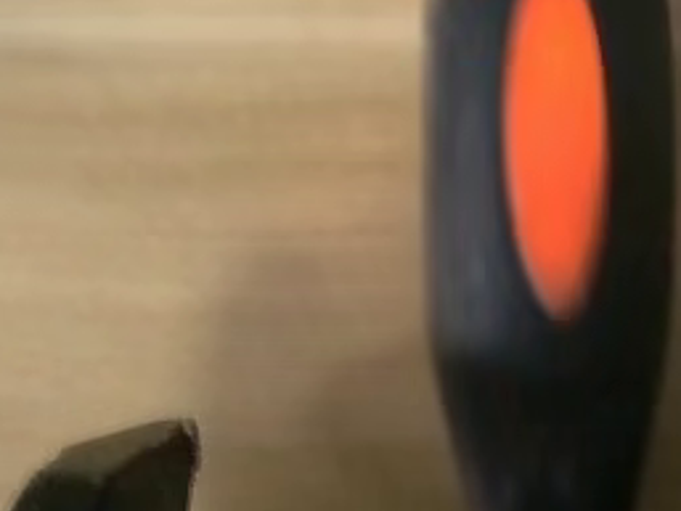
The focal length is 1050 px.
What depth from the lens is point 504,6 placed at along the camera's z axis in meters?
0.103

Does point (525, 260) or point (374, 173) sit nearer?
point (525, 260)

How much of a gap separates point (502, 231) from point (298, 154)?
0.038 metres

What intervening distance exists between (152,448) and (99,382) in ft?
0.124

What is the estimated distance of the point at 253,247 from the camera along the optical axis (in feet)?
0.420

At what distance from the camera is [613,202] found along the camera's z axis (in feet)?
0.319

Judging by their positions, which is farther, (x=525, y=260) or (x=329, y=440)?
(x=329, y=440)

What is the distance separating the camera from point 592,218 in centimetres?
9.7

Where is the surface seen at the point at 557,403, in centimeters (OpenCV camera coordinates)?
(2.0, 1.4, 9.6)

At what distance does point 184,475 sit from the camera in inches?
3.99

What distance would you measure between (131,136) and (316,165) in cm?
2.5

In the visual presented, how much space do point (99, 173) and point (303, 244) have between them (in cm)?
2.9

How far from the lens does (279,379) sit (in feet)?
0.402

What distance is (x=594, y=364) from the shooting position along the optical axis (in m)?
0.096

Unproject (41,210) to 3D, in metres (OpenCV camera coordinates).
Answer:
(-0.038, -0.005, 0.137)

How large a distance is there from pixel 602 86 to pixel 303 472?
5.4 centimetres

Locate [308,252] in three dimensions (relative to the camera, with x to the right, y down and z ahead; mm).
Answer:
(-4, 0, 126)

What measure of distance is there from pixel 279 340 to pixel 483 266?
0.033 meters

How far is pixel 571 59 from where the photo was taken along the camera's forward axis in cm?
10.0

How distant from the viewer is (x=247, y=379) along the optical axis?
0.124 metres
